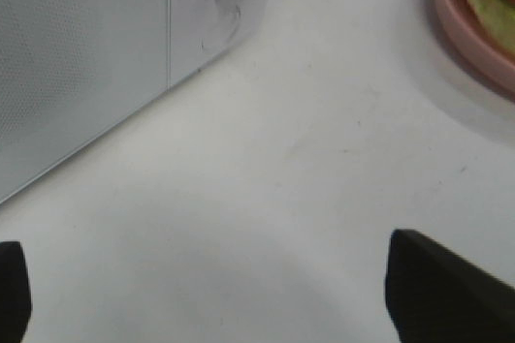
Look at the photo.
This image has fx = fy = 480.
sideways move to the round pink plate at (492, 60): 0.21 m right.
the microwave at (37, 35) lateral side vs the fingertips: Left.
